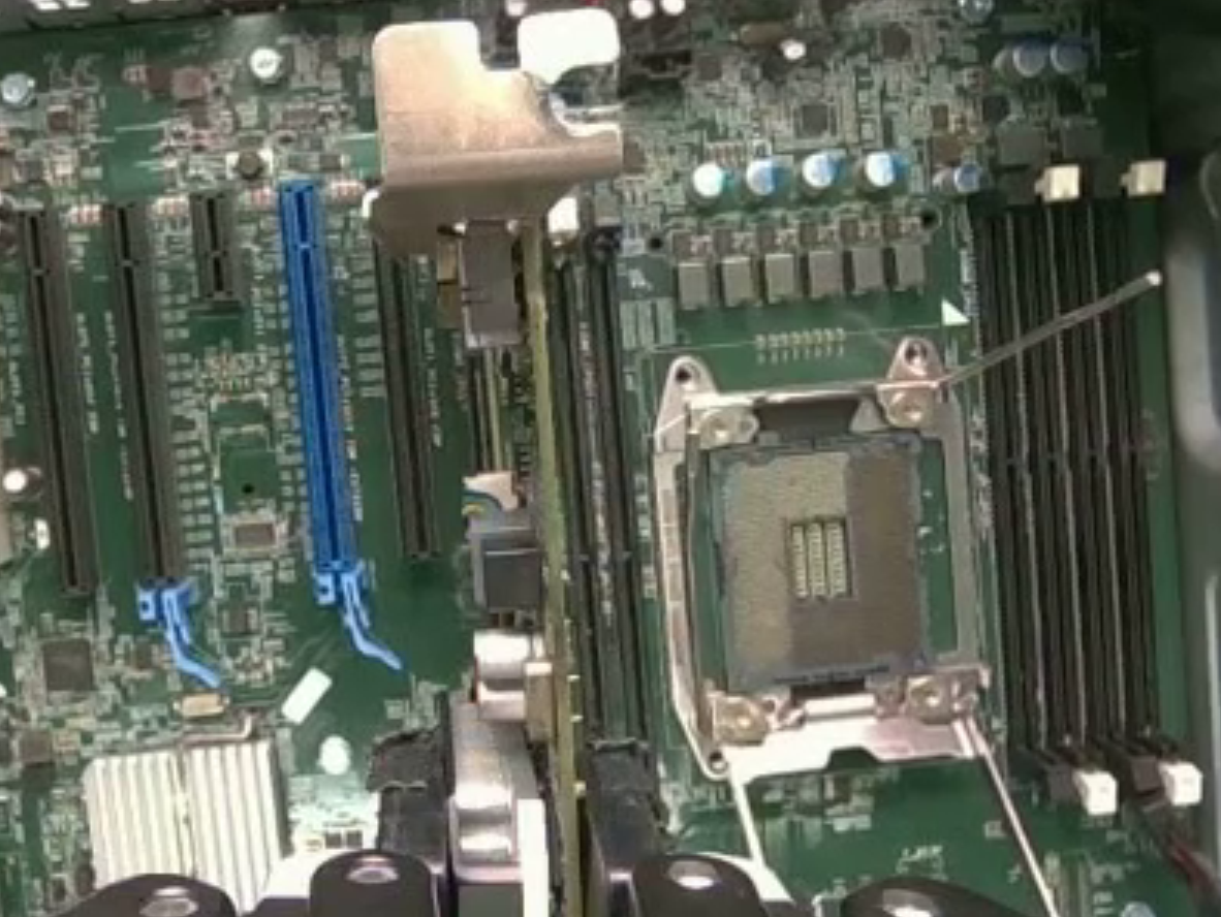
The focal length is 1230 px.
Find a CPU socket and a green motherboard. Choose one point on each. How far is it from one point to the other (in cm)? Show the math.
CPU socket: at (813, 503), depth ≈ 29.3 cm
Green motherboard: at (150, 137), depth ≈ 28.6 cm
Difference in the image plane ≈ 18.0 cm
Depth difference = 29.3 − 28.6 = 0.7 cm
Total distance = √(difference in the image plane² + depth difference²) = √(18.0² + 0.7²) = 18.0 cm
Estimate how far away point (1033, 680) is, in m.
0.296
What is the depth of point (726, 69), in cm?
29.0
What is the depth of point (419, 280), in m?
0.288
